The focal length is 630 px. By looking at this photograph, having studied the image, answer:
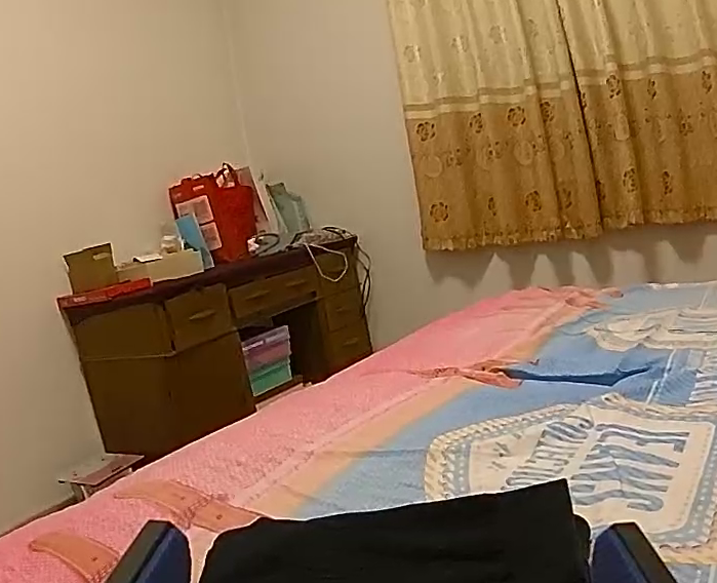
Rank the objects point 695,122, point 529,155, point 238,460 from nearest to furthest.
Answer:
point 238,460
point 695,122
point 529,155

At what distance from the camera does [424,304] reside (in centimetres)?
280.6

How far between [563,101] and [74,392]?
2.178 metres

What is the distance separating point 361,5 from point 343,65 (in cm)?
29.9

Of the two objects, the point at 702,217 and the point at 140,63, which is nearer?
the point at 702,217

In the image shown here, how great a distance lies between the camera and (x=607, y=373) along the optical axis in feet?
2.752

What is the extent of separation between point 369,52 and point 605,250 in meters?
1.357

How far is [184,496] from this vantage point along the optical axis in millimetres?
626

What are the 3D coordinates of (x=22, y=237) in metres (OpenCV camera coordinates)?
(-1.295, -0.236, 2.190)

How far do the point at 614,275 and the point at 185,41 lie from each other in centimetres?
226.9

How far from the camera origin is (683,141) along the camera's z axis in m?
2.003

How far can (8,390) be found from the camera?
2066 millimetres

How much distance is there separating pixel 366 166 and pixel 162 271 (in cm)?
107.0

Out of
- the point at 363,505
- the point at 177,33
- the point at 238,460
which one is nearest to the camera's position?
the point at 363,505

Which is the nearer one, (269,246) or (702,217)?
(702,217)

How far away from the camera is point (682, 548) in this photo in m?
0.403

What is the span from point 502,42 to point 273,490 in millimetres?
2187

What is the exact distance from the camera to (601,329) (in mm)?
1079

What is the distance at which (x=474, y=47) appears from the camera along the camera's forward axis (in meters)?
2.406

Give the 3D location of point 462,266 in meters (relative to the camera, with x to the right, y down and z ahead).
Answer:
(0.439, -0.110, 2.670)

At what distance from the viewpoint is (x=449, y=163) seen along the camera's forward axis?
2553mm

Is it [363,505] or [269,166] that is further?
[269,166]

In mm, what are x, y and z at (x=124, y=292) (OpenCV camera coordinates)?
(-802, -11, 2069)
